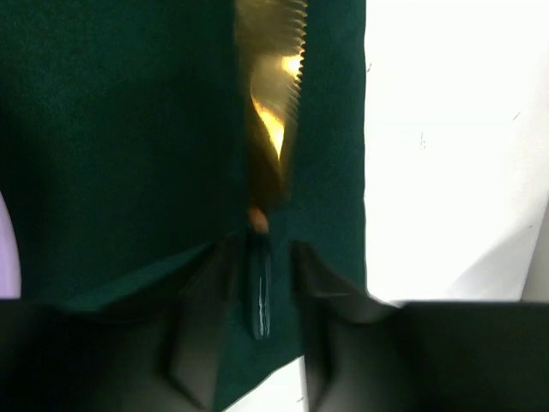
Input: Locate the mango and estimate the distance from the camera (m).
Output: This image doesn't seem to have a mango in it.
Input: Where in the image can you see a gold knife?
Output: x=270, y=95
